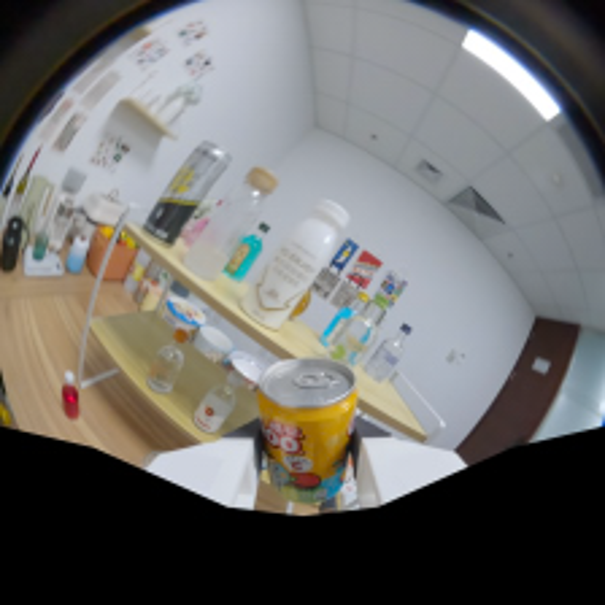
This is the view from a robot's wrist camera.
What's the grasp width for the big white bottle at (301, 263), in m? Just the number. 0.044
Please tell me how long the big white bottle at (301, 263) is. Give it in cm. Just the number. 14.3
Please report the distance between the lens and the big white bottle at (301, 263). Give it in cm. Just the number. 23.0
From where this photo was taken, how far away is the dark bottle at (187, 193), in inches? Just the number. 9.4
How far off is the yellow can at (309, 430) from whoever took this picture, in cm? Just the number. 8.8
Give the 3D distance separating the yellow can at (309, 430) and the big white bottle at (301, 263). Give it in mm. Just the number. 170
